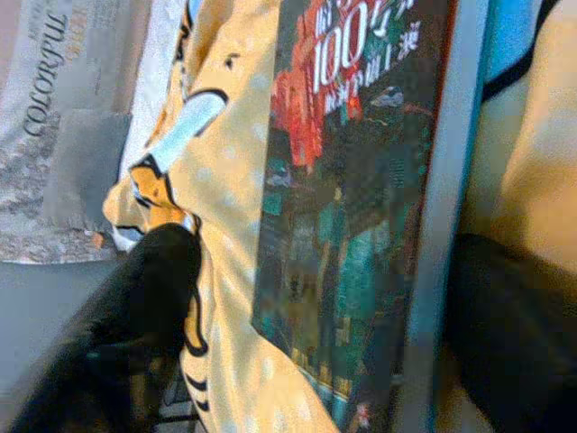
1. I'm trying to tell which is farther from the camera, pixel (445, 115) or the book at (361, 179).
book at (361, 179)
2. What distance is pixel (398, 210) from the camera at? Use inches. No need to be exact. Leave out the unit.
4
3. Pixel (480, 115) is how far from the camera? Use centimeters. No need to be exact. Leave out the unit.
9
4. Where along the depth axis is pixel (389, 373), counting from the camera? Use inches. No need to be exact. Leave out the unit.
4
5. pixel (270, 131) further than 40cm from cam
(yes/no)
No.
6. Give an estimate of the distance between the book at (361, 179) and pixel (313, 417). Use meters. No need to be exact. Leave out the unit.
0.09
